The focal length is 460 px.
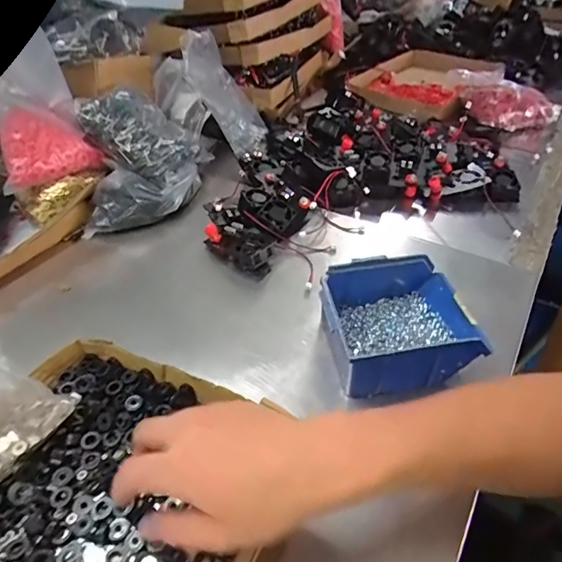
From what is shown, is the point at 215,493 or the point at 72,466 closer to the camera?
the point at 215,493

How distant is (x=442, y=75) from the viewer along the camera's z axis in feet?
3.382

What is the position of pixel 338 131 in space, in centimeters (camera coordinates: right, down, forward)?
(9.1, -23.8, 72.9)

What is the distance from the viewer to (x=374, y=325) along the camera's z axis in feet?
1.610

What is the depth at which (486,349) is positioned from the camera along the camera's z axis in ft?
1.328

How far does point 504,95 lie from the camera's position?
0.799m

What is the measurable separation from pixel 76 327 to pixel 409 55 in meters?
1.055

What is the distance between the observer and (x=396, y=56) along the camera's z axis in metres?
1.219

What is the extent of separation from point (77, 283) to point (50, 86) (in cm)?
27.3

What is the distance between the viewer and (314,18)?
3.408 ft

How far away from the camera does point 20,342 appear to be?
0.617 m

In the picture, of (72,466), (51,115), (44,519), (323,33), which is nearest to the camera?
(44,519)

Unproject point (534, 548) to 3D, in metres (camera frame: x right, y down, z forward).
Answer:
(0.280, 0.296, 0.504)

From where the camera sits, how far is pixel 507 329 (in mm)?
603

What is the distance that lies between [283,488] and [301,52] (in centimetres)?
98.2

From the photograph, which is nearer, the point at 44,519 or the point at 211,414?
the point at 211,414

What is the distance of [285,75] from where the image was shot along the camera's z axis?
952 mm

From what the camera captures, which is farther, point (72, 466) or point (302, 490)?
point (72, 466)

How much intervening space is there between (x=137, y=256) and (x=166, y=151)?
0.514ft

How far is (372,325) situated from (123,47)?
547 mm

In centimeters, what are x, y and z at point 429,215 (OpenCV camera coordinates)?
(22.5, -9.9, 69.3)

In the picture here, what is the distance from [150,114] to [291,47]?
46.7 centimetres

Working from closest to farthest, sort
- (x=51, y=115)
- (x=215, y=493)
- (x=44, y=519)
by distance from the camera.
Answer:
(x=215, y=493) → (x=44, y=519) → (x=51, y=115)
